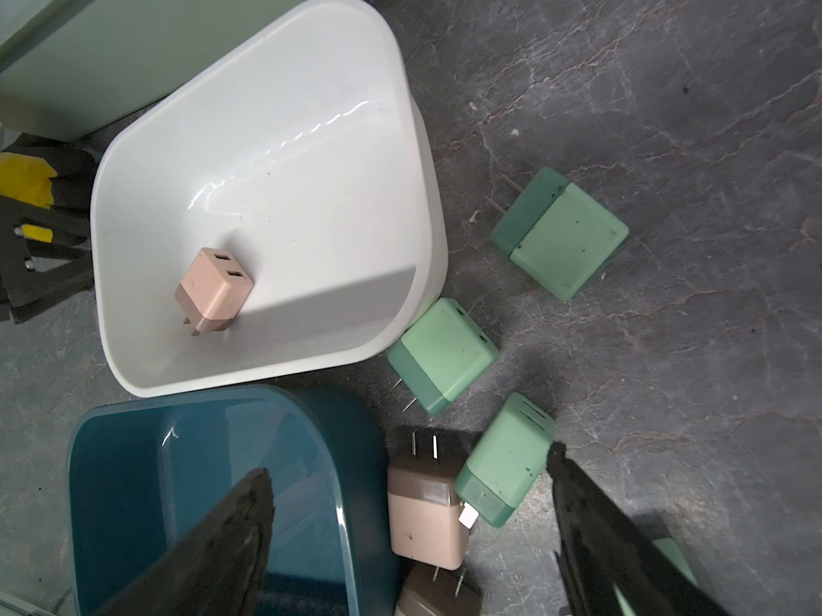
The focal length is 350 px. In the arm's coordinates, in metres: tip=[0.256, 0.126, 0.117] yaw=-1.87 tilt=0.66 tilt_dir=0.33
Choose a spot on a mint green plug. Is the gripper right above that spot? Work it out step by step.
Mint green plug: pixel (504, 467)
Going straight down, the gripper lands at: (491, 408)
Error right in the picture ≈ 0.014 m
Error up in the picture ≈ -0.014 m
Picture right, in the arm's axes = (cos(yaw), sin(yaw)) = (cos(-1.87), sin(-1.87)) = (-0.295, -0.956)
Picture up, in the arm's axes = (-sin(yaw), cos(yaw)) = (0.956, -0.295)
Move = error right · picture right + error up · picture up = 0.014 · (-0.295, -0.956) + (-0.014) · (0.956, -0.295) = (-0.018, -0.009) m
Goal = tip + move = (0.256, 0.126) + (-0.018, -0.009) = (0.238, 0.117) m
Distance to move = √((-0.018)² + (-0.009)²) = 0.02012 m
Lined up (within 0.02 m)? 0.02012 ≥ 0.02, so no
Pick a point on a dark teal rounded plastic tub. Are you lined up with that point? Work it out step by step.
Dark teal rounded plastic tub: pixel (161, 454)
Going straight down, the gripper lands at: (491, 408)
Error right in the picture ≈ -0.290 m
Error up in the picture ≈ -0.065 m
Picture right, in the arm's axes = (cos(yaw), sin(yaw)) = (cos(-1.87), sin(-1.87)) = (-0.295, -0.956)
Picture up, in the arm's axes = (-sin(yaw), cos(yaw)) = (0.956, -0.295)
Move = error right · picture right + error up · picture up = -0.290 · (-0.295, -0.956) + (-0.065) · (0.956, -0.295) = (0.023, 0.296) m
Goal = tip + move = (0.256, 0.126) + (0.023, 0.296) = (0.279, 0.422) m
Distance to move = √(0.023² + 0.296²) = 0.297 m
Lined up (within 0.02 m)? 0.297 ≥ 0.02, so no
